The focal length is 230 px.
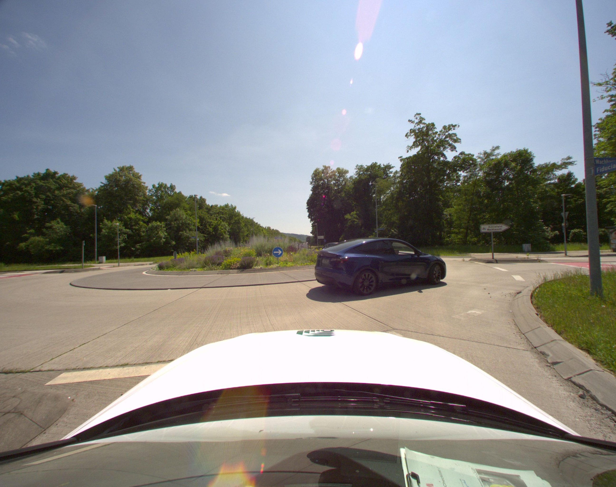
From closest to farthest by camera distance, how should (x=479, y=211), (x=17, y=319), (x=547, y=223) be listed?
(x=17, y=319), (x=479, y=211), (x=547, y=223)

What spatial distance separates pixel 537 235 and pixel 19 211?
260 feet

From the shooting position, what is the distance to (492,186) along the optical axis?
29088 millimetres

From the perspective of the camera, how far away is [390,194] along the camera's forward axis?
45847 millimetres

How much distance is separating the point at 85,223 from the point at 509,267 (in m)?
58.1

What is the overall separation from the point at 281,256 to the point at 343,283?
33.1 ft

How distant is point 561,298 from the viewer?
483 cm

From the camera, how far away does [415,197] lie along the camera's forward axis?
3469 centimetres

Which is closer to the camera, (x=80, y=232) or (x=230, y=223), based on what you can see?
(x=80, y=232)

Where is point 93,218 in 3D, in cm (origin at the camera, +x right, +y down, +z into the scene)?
(-3931, -415, 4136)

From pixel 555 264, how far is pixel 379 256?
12.9 m

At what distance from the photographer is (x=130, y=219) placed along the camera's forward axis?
42.2 m

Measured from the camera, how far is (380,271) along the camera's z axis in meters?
6.70

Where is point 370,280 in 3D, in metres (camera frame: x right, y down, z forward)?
(1.66, 1.09, 6.57)

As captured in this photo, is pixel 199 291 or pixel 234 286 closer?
pixel 199 291

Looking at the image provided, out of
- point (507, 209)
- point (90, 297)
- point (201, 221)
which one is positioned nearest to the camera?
point (90, 297)

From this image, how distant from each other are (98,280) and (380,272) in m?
13.1

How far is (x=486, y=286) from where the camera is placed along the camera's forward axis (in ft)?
23.4

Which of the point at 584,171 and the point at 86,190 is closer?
the point at 584,171

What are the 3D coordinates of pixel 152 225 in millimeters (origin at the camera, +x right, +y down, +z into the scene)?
(-28408, -2863, 40892)

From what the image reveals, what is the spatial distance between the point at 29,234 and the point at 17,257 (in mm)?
3989

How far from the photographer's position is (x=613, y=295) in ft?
16.9

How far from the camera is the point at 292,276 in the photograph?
9665 millimetres
